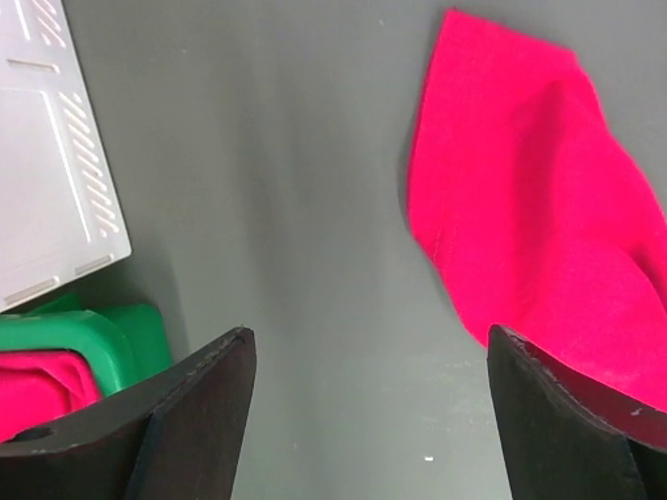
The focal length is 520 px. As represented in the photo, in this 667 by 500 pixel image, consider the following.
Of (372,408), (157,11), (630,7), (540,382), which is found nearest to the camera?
(540,382)

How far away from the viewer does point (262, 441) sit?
26.6 centimetres

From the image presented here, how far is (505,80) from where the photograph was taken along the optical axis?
0.665ft

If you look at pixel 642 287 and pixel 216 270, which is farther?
pixel 216 270

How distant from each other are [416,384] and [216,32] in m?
0.180

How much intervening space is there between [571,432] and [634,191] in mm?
149

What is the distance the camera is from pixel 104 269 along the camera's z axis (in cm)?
25.8

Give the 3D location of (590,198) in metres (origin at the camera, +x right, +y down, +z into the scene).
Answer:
(0.100, -0.020, 0.195)

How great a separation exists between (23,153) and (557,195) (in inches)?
7.95

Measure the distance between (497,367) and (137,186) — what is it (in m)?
0.185

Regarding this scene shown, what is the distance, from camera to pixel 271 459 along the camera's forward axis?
267 millimetres

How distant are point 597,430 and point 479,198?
150mm

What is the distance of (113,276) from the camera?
25.8cm

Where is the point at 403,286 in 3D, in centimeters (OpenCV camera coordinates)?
(3.2, 1.7, 23.2)

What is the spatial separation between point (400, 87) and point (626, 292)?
0.122 m

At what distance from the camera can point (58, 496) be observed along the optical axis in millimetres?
58

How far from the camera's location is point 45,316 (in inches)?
7.90

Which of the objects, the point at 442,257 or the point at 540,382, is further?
the point at 442,257

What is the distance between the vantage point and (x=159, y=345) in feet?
0.817

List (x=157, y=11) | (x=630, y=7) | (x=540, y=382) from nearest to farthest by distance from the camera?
(x=540, y=382), (x=630, y=7), (x=157, y=11)

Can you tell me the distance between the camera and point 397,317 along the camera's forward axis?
0.774 ft

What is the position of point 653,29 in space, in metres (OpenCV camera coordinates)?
(0.121, -0.084, 0.190)
